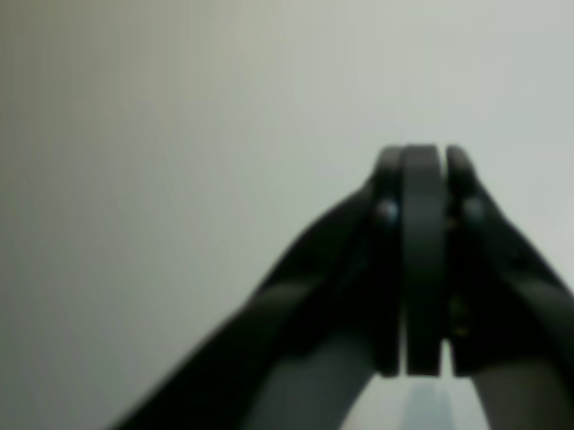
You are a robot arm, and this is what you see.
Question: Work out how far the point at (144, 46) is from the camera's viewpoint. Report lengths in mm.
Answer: 355 millimetres

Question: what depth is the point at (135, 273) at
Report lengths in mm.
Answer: 284 millimetres

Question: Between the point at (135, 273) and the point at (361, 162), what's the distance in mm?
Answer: 120 millimetres

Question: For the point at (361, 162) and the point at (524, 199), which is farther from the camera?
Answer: The point at (361, 162)

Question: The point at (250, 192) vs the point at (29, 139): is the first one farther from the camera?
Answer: No

